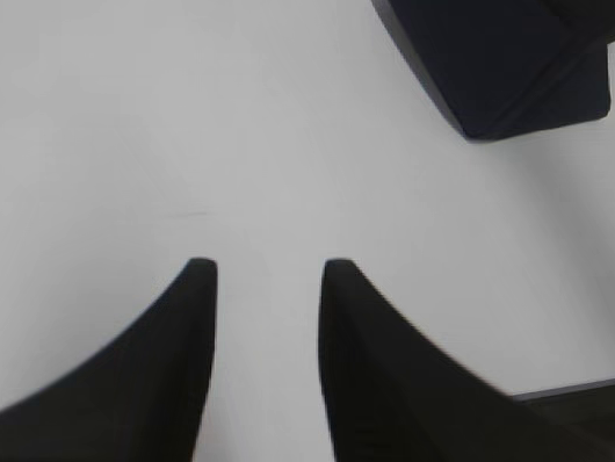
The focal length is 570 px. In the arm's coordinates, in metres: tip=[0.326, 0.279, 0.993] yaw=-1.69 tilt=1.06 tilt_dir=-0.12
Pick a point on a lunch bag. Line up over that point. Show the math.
Lunch bag: pixel (506, 44)
Going straight down, the gripper lands: below the image
Offset right in the image ~ 0.182 m
Offset up in the image ~ 0.298 m
Image right, in the arm's axes = (cos(yaw), sin(yaw)) = (cos(-1.69), sin(-1.69)) = (-0.119, -0.993)
Image up, in the arm's axes = (-sin(yaw), cos(yaw)) = (0.993, -0.119)
Move = offset right * image right + offset up * image up = 0.182 * (-0.119, -0.993) + 0.298 * (0.993, -0.119) = (0.274, -0.216) m
Goal = tip + move = (0.326, 0.279) + (0.274, -0.216) = (0.600, 0.063) m
Distance to move = sqrt(0.274**2 + (-0.216)**2) = 0.349 m
Lined up already (within 0.02 m)? 0.349 >= 0.02, so no
